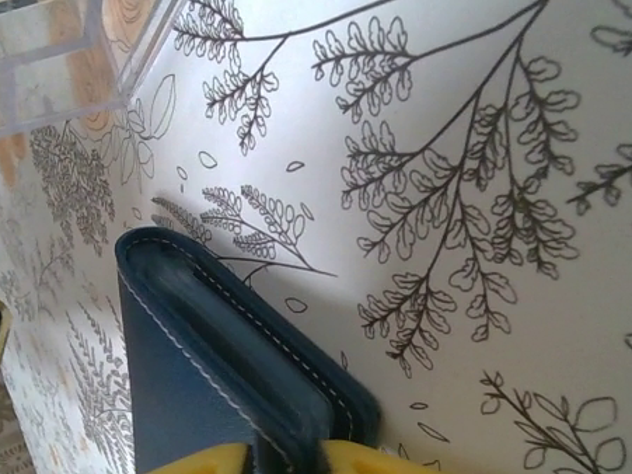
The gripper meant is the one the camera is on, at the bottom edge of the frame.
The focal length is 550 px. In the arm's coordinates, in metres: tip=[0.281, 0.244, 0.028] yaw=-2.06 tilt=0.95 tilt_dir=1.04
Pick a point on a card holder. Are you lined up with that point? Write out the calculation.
Card holder: pixel (224, 370)
Where the gripper would land if lowered straight down: (284, 466)
Offset right in the picture ≈ -0.019 m
Offset up in the picture ≈ 0.009 m
Picture right, in the arm's axes = (cos(yaw), sin(yaw)) = (cos(-2.06), sin(-2.06)) = (-0.470, -0.883)
Picture up, in the arm's axes = (-sin(yaw), cos(yaw)) = (0.883, -0.470)
Move = offset right × picture right + offset up × picture up = -0.019 × (-0.470, -0.883) + 0.009 × (0.883, -0.470) = (0.017, 0.013) m
New position = tip + move = (0.281, 0.244) + (0.017, 0.013) = (0.298, 0.257) m
Length of the move = √(0.017² + 0.013²) = 0.021 m
Lined up (within 0.02 m)? 0.021 ≥ 0.02, so no
